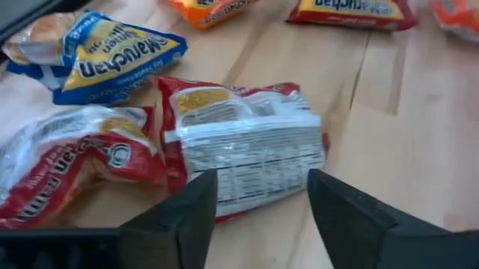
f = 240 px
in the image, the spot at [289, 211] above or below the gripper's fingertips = below
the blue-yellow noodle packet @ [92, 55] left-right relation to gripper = left
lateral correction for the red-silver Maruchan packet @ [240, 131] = left
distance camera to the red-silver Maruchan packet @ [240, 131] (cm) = 17
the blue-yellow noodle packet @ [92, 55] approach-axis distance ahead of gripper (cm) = 10
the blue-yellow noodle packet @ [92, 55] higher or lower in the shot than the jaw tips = higher
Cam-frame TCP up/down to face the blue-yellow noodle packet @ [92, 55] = up
